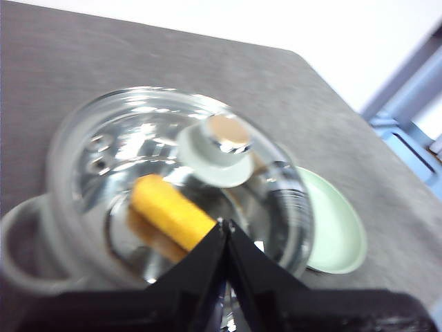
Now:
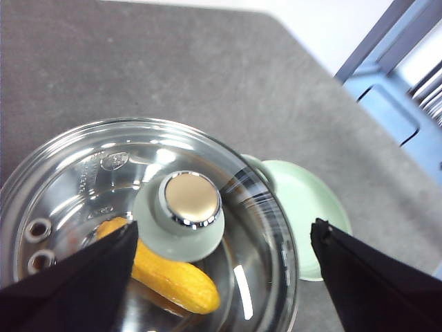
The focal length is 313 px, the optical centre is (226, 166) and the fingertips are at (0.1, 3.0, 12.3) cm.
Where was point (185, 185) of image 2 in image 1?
[223, 122]
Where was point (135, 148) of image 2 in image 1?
[180, 121]
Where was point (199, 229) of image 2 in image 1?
[232, 156]
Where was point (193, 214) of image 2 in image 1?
[229, 140]
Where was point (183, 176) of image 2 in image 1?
[222, 118]
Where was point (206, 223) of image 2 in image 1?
[237, 151]
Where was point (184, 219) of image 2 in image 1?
[220, 145]
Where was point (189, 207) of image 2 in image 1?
[225, 137]
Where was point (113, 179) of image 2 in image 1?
[154, 153]
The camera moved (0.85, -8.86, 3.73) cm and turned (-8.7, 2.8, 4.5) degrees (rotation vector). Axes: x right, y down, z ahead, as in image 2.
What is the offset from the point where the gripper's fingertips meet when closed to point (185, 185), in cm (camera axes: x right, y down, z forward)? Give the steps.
Same point in image 1: (223, 122)
Lens distortion: small
Without the rotation = (223, 122) rotated by (8.7, -2.8, -4.5) degrees = (202, 73)
Shift in y = 73 - 185 = -112 px
Pixels from centre = 73 - 166 = -93 px
Depth = (focal length * move down - pixels from centre * move ahead) / shift = (313 * (-8.86) - (-93) * 3.73) / (-112) = (-2773.18 - (-346.89)) / (-112) = -2426.29 / (-112) = 21.7 cm
Right of the camera = (x - centre x) * depth / focal length = (185 - 226) * 21.7 / 313 = -2.8 cm
Down from the camera = (y - centre y) * depth / focal length = (185 - 166) * 21.7 / 313 = 1.3 cm
From the fingertips = (right, down, depth) - fingertips = (-2.8, 1.3, 21.7) - (0.1, 3.0, 12.3) = (-2.9, -1.7, 9.4) cm
Would the fingertips close on that exact spot? no
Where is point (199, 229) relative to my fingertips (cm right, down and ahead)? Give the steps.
Same point in image 1: (232, 156)
Lens distortion: small
Without the rotation = (232, 156) rotated by (8.7, -2.8, -4.5) degrees = (214, 108)
Shift in y = 108 - 229 = -121 px
Pixels from centre = 108 - 166 = -58 px
Depth = (focal length * move down - pixels from centre * move ahead) / shift = (313 * (-8.86) - (-58) * 3.73) / (-121) = (-2773.18 - (-216.34)) / (-121) = -2556.84 / (-121) = 21.1 cm
Right of the camera = (x - centre x) * depth / focal length = (199 - 226) * 21.1 / 313 = -1.8 cm
Down from the camera = (y - centre y) * depth / focal length = (229 - 166) * 21.1 / 313 = 4.2 cm
From the fingertips = (right, down, depth) - fingertips = (-1.8, 4.2, 21.1) - (0.1, 3.0, 12.3) = (-1.9, 1.2, 8.8) cm
Would the fingertips close on that exact spot? no
